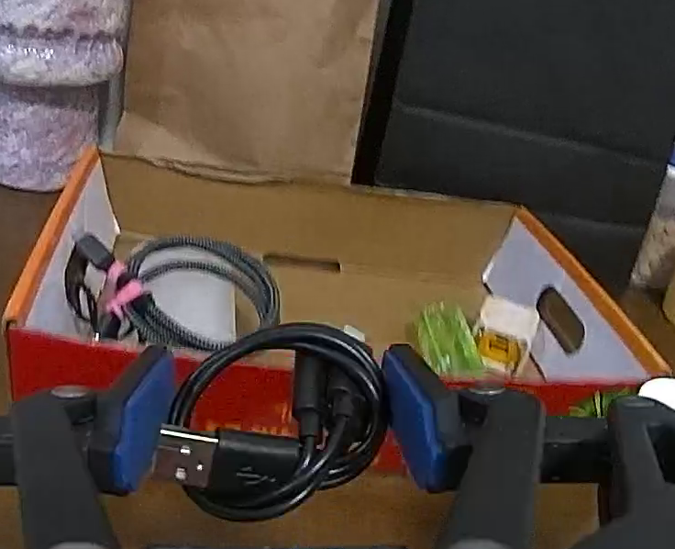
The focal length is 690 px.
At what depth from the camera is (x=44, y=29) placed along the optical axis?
1.457 feet

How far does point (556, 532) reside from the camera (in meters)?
0.32

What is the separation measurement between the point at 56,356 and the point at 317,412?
0.16 meters

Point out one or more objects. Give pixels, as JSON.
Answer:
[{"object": "coiled black USB cable", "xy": [285, 420]}]

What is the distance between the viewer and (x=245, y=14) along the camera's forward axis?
0.51 m

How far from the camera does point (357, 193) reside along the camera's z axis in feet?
1.61

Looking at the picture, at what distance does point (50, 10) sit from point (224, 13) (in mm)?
140

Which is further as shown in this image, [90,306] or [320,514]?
[90,306]

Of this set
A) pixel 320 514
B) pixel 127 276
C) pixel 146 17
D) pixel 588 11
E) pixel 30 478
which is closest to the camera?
pixel 30 478

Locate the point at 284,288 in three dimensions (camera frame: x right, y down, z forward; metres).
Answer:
(-0.036, 0.010, 0.477)

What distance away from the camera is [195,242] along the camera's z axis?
15.11 inches

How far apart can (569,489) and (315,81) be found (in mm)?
358

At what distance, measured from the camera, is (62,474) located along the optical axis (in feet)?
0.25

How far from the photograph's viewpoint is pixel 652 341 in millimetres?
518

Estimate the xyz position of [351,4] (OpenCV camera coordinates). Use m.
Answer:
(0.013, -0.214, 0.516)

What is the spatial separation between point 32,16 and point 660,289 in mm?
591

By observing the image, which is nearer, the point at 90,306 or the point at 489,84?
the point at 90,306

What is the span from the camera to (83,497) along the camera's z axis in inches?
2.87
